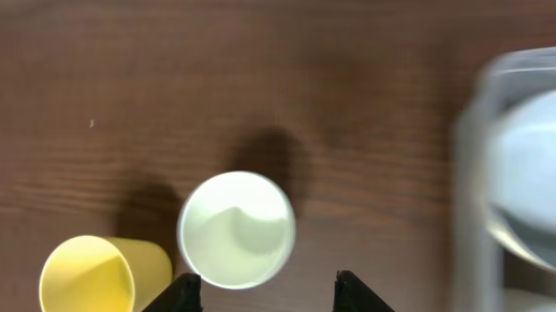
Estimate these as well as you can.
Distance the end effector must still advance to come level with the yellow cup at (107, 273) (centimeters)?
Roughly 16.1 cm
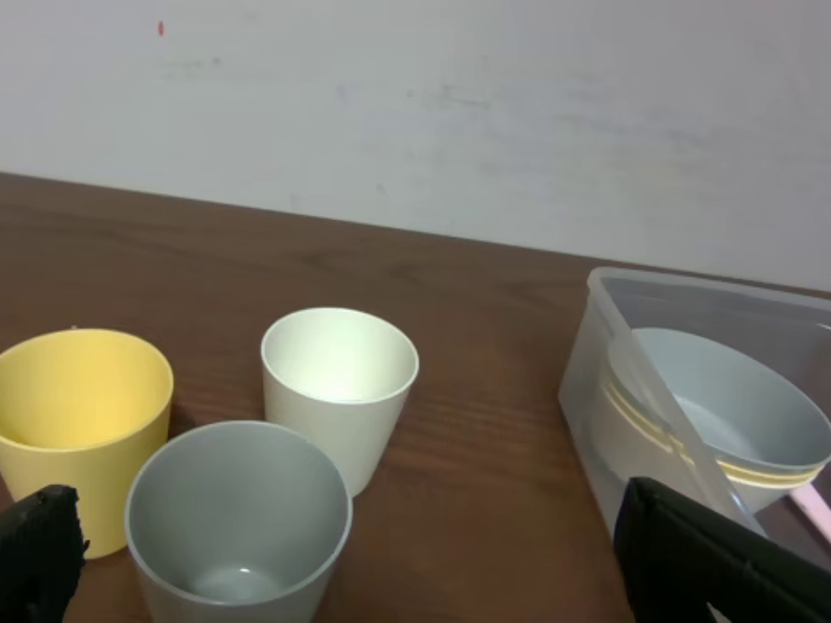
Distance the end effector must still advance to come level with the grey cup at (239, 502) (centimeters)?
Roughly 10.9 cm
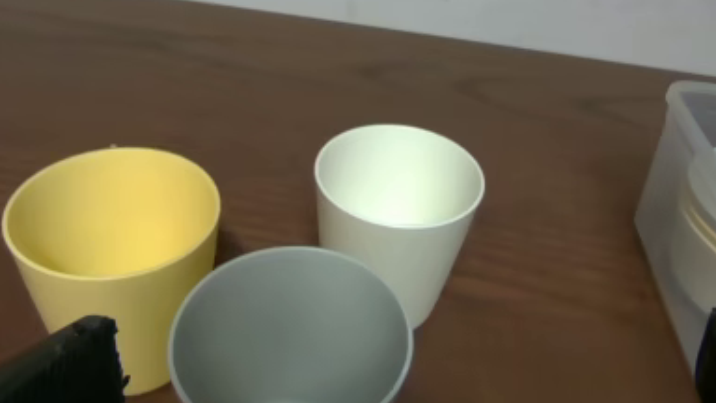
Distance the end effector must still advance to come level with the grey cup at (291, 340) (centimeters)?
Roughly 11.0 cm
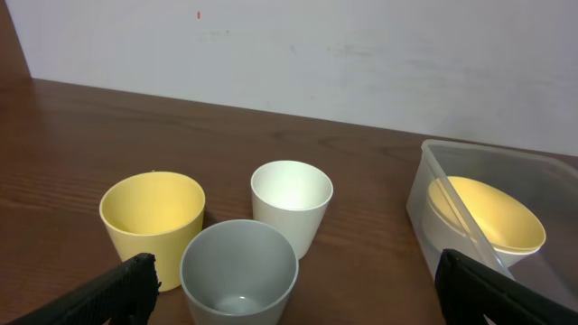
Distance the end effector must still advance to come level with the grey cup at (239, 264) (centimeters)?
Roughly 11.0 cm
